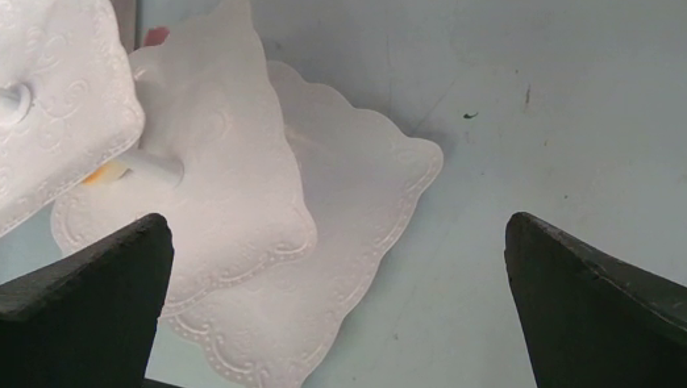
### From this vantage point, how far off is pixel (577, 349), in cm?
about 10.7 centimeters

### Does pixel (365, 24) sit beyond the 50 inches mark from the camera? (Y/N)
N

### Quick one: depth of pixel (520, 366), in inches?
about 15.8 inches

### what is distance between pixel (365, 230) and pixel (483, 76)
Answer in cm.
about 15.9 centimeters

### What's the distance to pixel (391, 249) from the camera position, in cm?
about 45.4 centimeters

